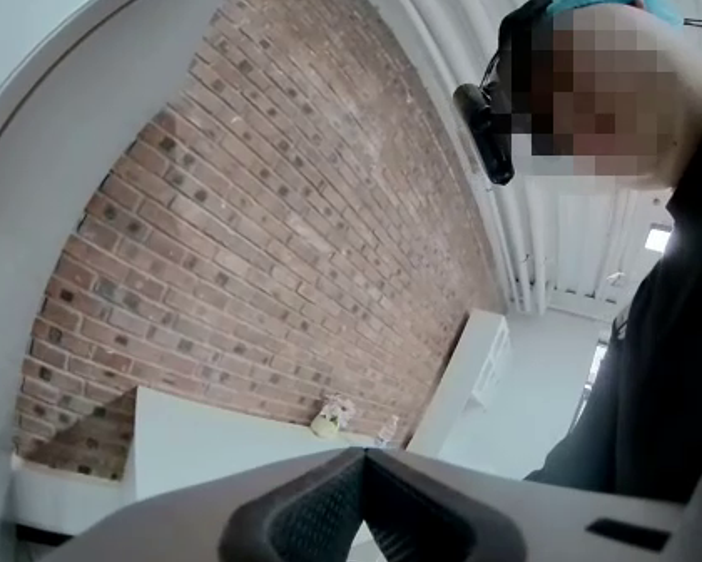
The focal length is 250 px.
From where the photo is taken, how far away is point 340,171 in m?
0.94

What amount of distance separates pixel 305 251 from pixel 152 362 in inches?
23.67

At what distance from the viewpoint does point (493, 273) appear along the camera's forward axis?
7.707 ft

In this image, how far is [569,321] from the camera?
7.494 feet

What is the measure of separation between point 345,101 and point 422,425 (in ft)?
6.57

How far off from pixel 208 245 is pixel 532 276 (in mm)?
2774

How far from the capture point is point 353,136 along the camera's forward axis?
955 millimetres

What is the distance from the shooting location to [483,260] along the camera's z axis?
2.09m

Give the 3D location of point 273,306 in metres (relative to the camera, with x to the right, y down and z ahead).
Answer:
(-0.267, 0.084, 0.845)

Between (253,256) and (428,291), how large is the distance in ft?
3.56

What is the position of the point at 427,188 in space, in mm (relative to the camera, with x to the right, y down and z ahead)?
(408, -518, 1341)

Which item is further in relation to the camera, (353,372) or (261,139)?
(353,372)

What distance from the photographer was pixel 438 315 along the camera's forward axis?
1.66 metres

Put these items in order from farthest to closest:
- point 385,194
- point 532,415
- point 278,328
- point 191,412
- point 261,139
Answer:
point 532,415
point 385,194
point 278,328
point 261,139
point 191,412

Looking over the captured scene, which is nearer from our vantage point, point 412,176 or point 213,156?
point 213,156

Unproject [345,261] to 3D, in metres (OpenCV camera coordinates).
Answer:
(-0.024, -0.079, 1.029)

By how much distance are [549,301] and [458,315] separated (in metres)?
1.58

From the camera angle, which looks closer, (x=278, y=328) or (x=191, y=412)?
(x=191, y=412)

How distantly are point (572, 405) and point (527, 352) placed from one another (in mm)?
769

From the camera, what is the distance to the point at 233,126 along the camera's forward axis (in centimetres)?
67.0

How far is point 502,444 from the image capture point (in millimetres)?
1997

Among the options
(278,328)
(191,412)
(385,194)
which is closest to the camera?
(191,412)

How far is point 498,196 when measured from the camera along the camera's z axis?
1664 mm
